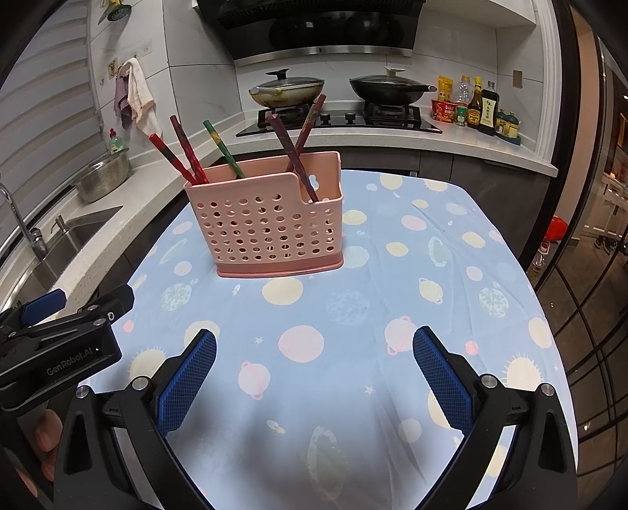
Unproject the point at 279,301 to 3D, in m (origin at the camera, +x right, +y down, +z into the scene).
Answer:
(-0.045, 0.046, 0.299)

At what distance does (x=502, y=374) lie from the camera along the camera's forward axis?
192mm

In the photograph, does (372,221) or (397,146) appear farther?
(397,146)

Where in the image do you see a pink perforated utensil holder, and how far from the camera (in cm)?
(274,219), 27.4 cm

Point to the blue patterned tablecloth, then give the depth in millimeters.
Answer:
(353,297), 294 millimeters

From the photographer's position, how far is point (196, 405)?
0.201 meters

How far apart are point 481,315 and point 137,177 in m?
0.989

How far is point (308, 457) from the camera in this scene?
16.5 cm

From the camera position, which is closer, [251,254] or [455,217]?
[251,254]

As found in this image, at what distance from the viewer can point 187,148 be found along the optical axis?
26.1 cm

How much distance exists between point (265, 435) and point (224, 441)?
4.3 cm

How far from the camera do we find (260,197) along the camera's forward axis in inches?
10.06

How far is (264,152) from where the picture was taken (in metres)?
0.735

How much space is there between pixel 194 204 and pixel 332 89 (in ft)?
3.746

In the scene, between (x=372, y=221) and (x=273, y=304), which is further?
(x=372, y=221)

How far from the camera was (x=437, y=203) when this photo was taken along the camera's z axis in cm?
44.9

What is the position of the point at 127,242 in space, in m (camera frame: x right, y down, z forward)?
(-0.387, -0.044, 0.390)

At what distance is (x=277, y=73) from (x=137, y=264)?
843 millimetres

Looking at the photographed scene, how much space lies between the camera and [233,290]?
0.317m
